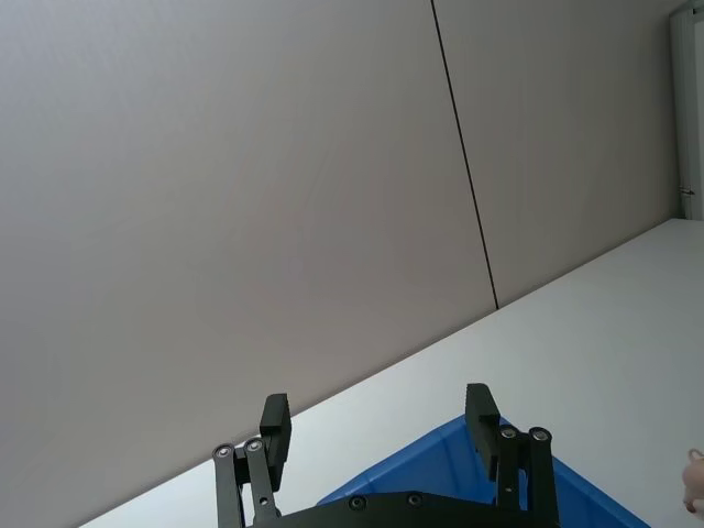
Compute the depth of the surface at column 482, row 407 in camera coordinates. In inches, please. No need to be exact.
roughly 6 inches

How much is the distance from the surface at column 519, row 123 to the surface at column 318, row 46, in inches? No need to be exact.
roughly 13 inches

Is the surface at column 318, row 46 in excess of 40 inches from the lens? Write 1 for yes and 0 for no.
0

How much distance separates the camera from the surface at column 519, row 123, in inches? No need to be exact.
roughly 25 inches

